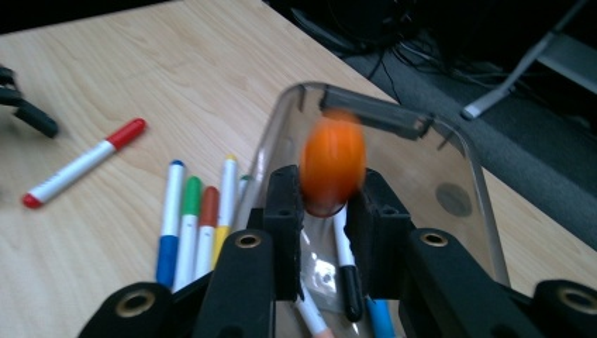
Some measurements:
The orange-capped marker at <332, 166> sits 8.4 cm from the camera.
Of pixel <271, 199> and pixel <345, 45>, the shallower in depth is pixel <271, 199>.
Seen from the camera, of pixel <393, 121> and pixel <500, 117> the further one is pixel <500, 117>.
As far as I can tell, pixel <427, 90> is 163.9 cm from the camera.
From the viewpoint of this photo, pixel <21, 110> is 30.3 cm away.
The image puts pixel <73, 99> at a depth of 36.7 cm.
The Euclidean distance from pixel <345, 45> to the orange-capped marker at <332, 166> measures 179.0 cm.
